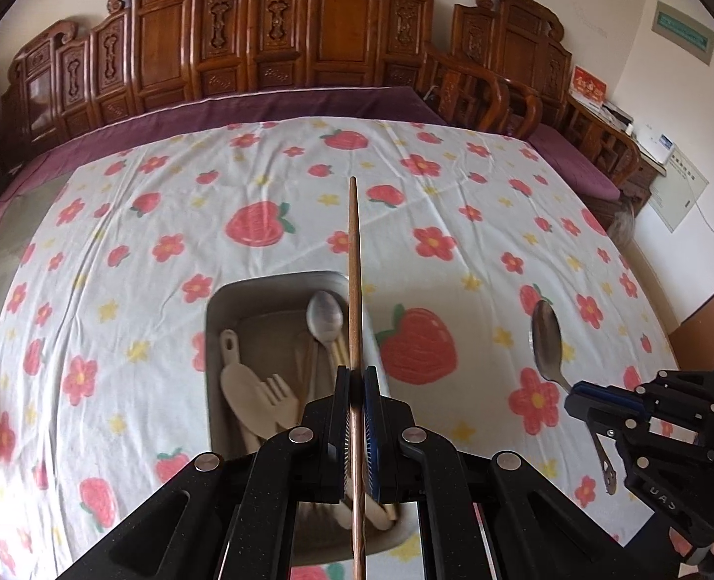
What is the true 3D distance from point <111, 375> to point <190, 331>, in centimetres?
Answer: approximately 10.0 centimetres
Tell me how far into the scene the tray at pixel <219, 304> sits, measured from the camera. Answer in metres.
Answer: approximately 0.227 metres
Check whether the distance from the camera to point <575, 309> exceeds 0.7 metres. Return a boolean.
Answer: false
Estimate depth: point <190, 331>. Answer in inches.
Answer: approximately 10.0 inches
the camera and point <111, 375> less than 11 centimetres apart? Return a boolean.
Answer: false
